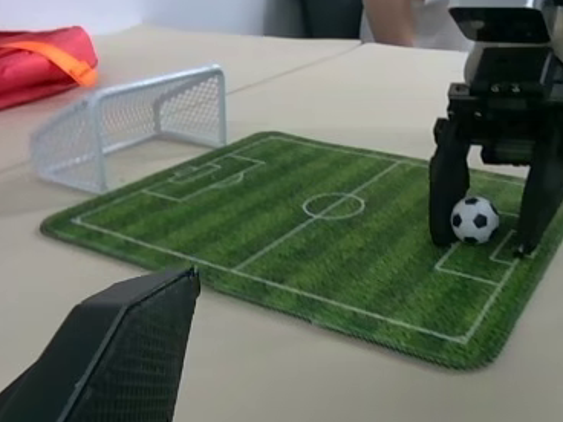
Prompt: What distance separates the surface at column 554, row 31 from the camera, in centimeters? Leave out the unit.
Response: 26.2

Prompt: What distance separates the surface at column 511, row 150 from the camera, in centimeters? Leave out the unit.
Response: 29.3

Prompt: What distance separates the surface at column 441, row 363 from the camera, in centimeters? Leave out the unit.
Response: 19.7

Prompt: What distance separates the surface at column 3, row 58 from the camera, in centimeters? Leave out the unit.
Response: 55.1

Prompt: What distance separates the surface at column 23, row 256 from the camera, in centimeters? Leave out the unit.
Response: 29.4

